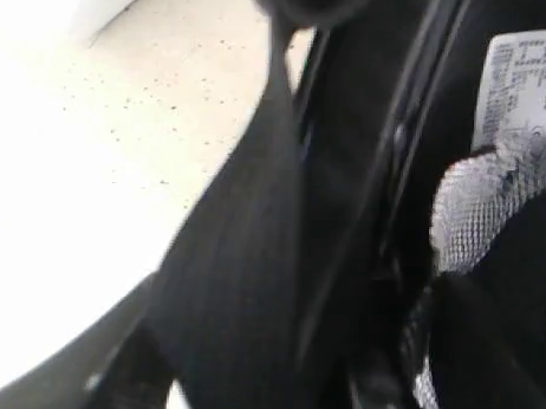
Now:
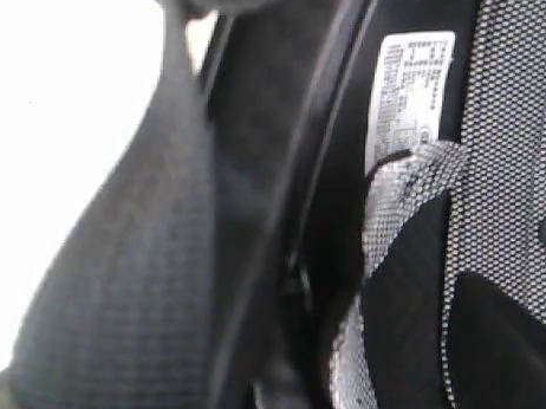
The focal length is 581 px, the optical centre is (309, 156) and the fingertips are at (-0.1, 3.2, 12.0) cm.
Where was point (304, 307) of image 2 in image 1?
[396, 292]
